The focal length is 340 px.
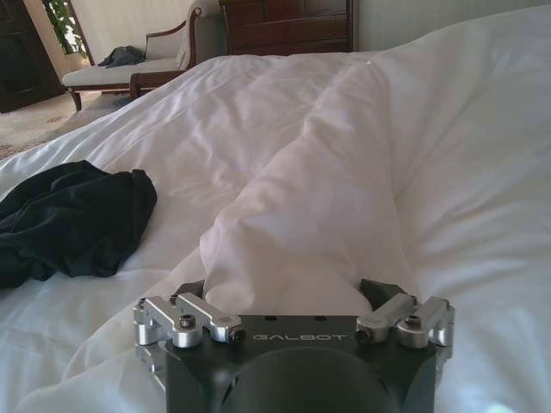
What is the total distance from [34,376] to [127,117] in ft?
2.790

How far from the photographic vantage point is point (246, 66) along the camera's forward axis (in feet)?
4.654

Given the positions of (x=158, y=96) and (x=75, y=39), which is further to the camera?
(x=75, y=39)

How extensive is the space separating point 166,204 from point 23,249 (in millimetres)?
212

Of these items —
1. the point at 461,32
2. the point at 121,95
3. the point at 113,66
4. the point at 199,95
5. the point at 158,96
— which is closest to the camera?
the point at 461,32

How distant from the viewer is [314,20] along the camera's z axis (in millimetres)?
2785

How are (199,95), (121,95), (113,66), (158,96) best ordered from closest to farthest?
(199,95) → (158,96) → (113,66) → (121,95)

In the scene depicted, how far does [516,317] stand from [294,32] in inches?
121.21

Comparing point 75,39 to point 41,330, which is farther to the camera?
point 75,39

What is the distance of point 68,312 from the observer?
40.1 centimetres

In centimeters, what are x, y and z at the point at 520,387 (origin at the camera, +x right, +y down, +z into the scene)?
(17.1, 12.3, 23.0)

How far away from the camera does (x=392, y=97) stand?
1.322 ft

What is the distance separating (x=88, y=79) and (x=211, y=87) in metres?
3.006

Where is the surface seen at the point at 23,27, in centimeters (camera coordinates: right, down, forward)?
(-303.9, -223.5, 410.3)

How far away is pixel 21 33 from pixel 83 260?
5110 mm

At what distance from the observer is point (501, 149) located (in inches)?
15.10

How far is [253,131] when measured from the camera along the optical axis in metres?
0.803

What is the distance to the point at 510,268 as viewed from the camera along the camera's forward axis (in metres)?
0.285

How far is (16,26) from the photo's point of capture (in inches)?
159.03

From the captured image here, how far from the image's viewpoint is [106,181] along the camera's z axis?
54.8 cm

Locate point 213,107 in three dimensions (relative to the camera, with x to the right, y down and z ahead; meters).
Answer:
(-0.171, -0.303, 0.999)

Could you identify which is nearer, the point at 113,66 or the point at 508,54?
the point at 508,54

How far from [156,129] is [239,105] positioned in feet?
0.826
